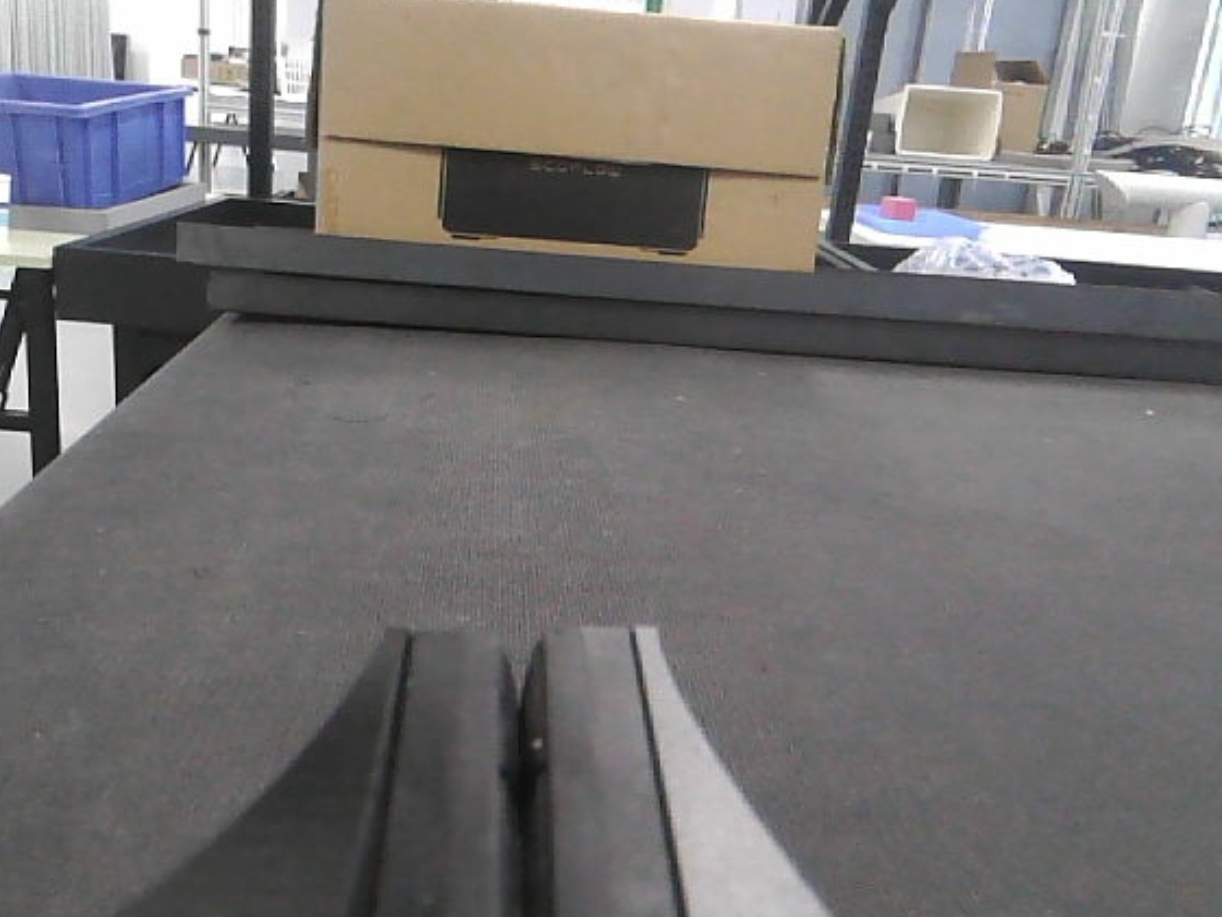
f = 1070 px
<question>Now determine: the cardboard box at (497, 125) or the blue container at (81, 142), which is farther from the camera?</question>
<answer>That would be the blue container.</answer>
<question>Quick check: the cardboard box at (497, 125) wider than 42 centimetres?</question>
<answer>no</answer>
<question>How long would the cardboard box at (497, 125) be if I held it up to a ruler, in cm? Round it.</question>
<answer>46 centimetres, roughly.</answer>
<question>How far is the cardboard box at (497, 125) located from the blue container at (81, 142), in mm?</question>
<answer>roughly 793 millimetres</answer>
